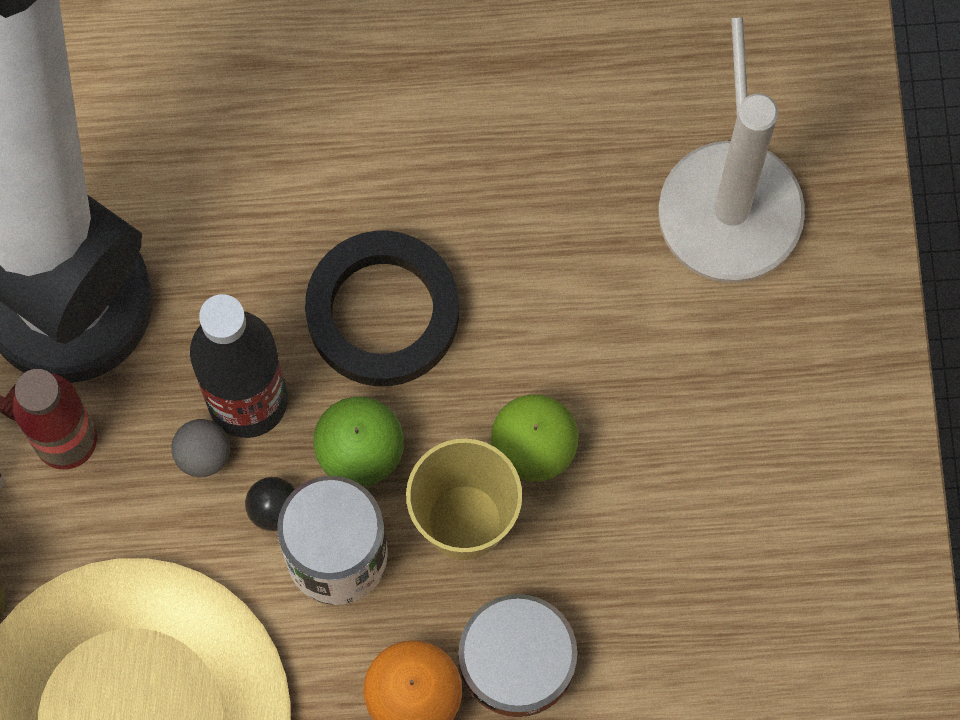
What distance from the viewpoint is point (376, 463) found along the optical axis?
216.9 centimetres

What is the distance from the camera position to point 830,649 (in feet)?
7.176

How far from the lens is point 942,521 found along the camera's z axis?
221.1 centimetres

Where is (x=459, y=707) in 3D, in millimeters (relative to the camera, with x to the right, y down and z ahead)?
(-15, 248, 2148)

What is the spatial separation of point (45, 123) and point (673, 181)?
1.918ft

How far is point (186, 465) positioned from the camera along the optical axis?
86.11 inches

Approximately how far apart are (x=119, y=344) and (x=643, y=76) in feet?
1.472

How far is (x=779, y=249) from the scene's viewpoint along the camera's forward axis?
224.9 cm

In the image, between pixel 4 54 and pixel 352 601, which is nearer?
pixel 4 54

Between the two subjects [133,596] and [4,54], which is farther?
[133,596]

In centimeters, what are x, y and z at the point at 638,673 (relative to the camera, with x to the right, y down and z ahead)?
(11.5, 22.7, 218.3)

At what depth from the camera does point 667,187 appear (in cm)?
226.1

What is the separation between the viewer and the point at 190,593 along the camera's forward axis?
218.4 centimetres

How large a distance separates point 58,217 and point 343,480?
28.2 cm

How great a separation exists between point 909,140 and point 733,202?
3.259 ft

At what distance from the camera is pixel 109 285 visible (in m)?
2.121

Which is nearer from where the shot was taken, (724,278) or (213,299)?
(213,299)
